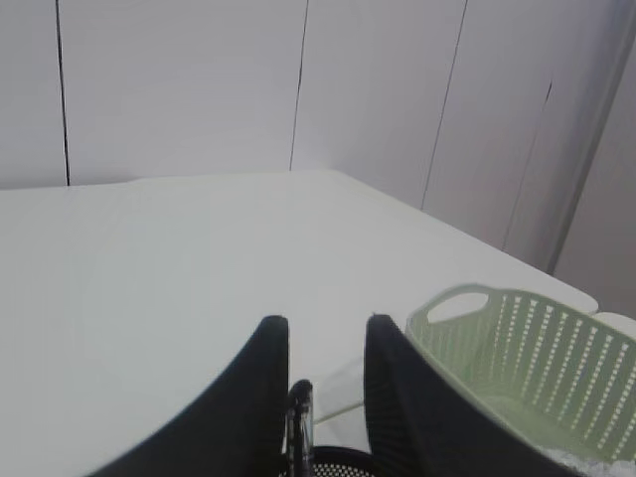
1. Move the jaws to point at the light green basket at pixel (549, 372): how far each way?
right by 177 mm and down by 176 mm
